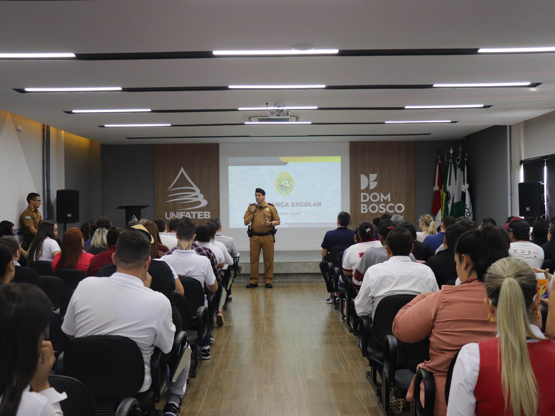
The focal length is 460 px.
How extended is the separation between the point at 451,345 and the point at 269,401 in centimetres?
192

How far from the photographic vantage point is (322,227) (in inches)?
448

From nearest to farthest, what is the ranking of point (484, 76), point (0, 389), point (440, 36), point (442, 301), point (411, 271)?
point (0, 389), point (442, 301), point (411, 271), point (440, 36), point (484, 76)

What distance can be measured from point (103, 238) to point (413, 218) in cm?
841

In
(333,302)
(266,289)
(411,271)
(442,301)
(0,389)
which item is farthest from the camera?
(266,289)

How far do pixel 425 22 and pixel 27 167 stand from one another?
752 cm

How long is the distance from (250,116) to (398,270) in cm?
516

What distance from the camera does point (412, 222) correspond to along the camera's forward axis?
37.2 feet

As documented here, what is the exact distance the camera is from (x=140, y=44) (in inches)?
162

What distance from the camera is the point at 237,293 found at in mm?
7980

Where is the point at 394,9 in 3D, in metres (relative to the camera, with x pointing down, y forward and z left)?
(-1.46, 3.41, -0.86)

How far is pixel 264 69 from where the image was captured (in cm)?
497

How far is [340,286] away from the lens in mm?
5500

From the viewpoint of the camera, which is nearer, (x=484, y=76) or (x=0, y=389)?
(x=0, y=389)

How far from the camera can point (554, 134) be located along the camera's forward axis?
7699 millimetres

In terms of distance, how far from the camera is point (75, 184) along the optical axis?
10.6m

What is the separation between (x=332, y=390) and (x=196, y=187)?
8357 mm

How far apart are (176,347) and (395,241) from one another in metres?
1.58

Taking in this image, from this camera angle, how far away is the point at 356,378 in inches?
157

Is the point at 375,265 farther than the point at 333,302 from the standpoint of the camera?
No

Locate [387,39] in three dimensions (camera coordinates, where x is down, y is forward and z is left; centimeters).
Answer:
(-148, 407, -96)

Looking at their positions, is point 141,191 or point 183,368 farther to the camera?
point 141,191

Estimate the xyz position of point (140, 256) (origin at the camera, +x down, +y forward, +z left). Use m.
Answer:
(0.26, 2.44, 0.72)
